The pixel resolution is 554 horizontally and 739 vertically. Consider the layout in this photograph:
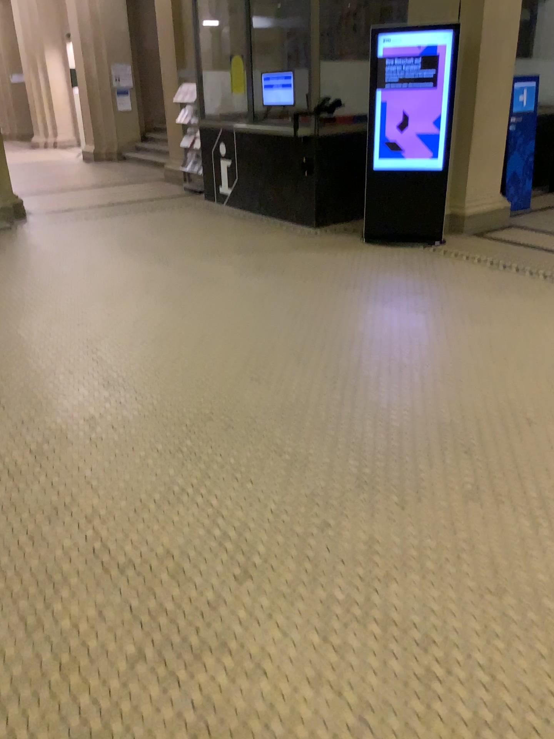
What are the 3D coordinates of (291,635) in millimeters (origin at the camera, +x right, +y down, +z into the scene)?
(44, 771, 1725)

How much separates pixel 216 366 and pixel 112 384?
1.84 feet

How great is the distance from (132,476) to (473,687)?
4.73 feet

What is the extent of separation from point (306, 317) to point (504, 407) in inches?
61.1

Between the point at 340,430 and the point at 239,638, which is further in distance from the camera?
the point at 340,430

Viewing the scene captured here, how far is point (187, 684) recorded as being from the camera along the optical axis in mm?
1592

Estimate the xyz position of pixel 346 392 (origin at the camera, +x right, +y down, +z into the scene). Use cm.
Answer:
(35, 16, 306)

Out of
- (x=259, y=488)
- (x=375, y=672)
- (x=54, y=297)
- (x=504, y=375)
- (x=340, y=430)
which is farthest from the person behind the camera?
(x=54, y=297)

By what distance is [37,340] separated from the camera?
381cm

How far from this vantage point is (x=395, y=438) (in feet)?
8.70

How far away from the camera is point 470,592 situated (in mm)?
1854

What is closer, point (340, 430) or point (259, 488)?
point (259, 488)

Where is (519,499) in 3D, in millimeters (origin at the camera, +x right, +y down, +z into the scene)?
(898, 508, 2256)

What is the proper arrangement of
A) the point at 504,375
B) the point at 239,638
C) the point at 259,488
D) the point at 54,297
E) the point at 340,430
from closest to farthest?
the point at 239,638, the point at 259,488, the point at 340,430, the point at 504,375, the point at 54,297

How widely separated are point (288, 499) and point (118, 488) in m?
0.67

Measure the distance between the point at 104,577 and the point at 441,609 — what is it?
1.05 m

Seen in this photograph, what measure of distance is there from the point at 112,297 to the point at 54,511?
8.24ft

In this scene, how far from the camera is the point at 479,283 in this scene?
15.2ft

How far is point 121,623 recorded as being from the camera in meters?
1.78

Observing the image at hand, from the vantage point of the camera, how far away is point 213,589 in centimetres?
189

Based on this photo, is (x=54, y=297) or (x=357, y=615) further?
(x=54, y=297)

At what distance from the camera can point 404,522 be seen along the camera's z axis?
2154 mm

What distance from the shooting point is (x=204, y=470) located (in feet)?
8.13
